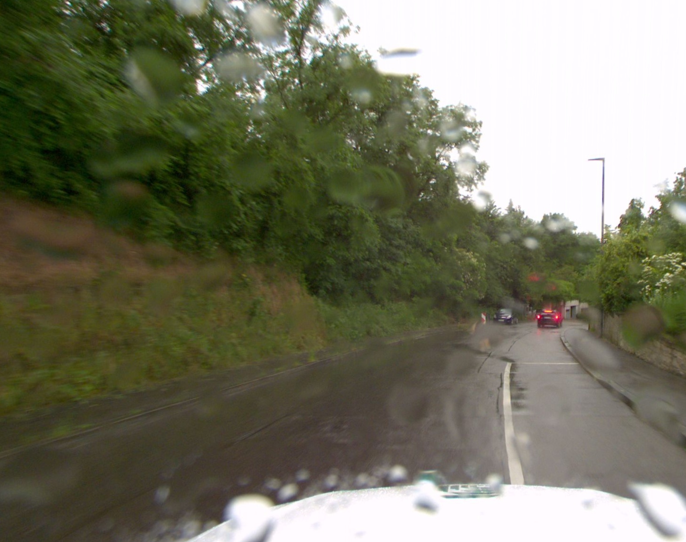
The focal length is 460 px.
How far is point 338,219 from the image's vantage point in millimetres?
18648

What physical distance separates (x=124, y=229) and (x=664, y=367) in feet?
39.9

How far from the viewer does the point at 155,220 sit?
36.7 ft

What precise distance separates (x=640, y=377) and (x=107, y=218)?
1129cm

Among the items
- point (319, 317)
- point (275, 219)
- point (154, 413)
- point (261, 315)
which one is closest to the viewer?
point (154, 413)

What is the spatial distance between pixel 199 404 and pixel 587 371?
316 inches

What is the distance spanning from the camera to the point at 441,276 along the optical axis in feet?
100

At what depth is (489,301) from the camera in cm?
4515

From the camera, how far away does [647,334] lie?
401 inches

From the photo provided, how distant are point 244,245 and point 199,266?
6.07 feet

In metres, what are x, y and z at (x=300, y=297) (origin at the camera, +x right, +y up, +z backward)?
(-1.34, -1.00, -17.52)

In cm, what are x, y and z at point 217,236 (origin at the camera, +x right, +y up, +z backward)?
(-327, 87, -1417)

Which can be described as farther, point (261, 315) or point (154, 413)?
point (261, 315)

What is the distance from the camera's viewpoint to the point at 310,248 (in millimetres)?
18759

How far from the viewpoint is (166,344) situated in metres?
9.95

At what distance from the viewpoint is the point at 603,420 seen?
5491 millimetres

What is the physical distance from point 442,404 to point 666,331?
7102 millimetres

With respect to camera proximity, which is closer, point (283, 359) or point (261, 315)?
point (283, 359)

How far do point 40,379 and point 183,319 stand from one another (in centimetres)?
359

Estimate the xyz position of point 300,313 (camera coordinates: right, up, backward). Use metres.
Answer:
(-1.27, -1.47, -16.38)

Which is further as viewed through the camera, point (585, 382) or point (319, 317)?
point (319, 317)

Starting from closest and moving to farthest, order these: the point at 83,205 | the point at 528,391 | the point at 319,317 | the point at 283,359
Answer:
the point at 528,391, the point at 83,205, the point at 283,359, the point at 319,317

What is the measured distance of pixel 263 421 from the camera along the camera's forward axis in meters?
13.9
